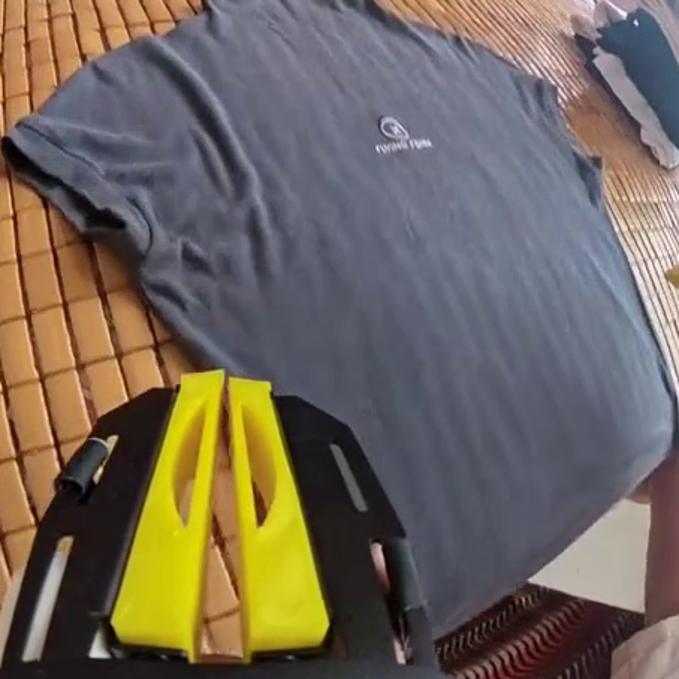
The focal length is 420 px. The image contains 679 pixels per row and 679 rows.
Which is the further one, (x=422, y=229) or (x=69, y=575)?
(x=422, y=229)

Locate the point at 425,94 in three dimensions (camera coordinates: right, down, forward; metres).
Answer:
(0.092, -0.231, 0.371)

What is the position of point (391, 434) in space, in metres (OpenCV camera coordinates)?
(0.032, 0.055, 0.248)

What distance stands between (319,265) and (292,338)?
0.05m

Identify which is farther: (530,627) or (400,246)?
(530,627)

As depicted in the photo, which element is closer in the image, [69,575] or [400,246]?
[69,575]

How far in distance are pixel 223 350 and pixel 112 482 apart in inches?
6.18

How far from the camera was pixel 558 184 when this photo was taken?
396 mm

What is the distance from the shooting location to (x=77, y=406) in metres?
0.19

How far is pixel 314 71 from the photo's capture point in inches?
13.04

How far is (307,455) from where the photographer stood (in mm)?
92

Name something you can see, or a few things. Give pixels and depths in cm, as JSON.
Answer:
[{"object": "gray short sleeve shirt", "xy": [364, 240], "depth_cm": 28.4}]

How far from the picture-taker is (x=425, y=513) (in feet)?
0.79

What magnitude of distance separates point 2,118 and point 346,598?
0.35 metres

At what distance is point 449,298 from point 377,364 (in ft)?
0.26

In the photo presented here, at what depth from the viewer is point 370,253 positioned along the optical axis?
11.11 inches

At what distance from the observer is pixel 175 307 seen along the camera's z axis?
0.22 m

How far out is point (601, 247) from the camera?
39.1 cm
